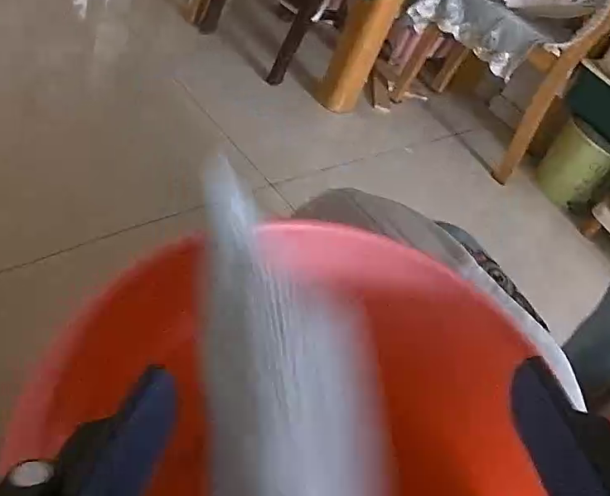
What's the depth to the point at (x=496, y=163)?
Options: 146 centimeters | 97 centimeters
146 centimeters
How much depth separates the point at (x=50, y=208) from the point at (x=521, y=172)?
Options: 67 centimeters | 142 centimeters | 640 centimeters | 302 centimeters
67 centimeters
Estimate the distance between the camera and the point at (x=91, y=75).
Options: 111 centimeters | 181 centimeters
111 centimeters
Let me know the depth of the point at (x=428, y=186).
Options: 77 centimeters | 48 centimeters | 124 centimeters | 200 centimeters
124 centimeters
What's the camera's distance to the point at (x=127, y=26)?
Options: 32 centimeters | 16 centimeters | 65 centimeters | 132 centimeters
132 centimeters
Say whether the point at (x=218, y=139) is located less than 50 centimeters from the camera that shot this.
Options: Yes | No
No
